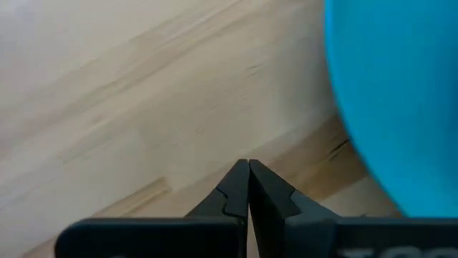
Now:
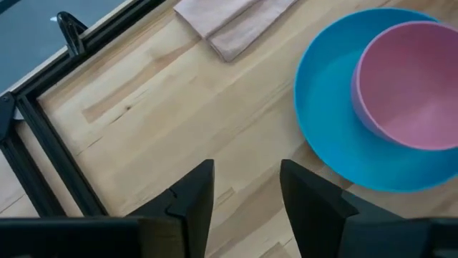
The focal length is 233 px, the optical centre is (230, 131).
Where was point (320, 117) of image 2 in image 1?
[417, 32]
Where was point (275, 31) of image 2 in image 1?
out of view
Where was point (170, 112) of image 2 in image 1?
out of view
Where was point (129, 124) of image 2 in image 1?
out of view
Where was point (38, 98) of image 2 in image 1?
out of view
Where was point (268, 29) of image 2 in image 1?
out of view
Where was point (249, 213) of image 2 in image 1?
hidden
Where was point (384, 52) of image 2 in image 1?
out of view
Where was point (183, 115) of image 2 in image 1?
out of view
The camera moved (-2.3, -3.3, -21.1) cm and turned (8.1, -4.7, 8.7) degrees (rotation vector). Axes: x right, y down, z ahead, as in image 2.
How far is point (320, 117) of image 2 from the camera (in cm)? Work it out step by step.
In image 1: (417, 32)
Lens distortion: small
With the camera's turn undone = (417, 32) rotated by (-8.1, 4.7, -8.7) degrees = (423, 35)
Parallax in x = 423 - 320 = 103 px
Pixels from centre = 423 - 230 = 193 px
Depth = (focal length * move right - pixels from centre * move ahead) / parallax = (233 * (-2.3) - 193 * (-21.1)) / 103 = (-535.9 - (-4072.3)) / 103 = 3536.4 / 103 = 34.3 cm
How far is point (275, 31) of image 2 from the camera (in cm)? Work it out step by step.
In image 1: out of view, so can't triangulate
Depth by eye: about 36.6 cm
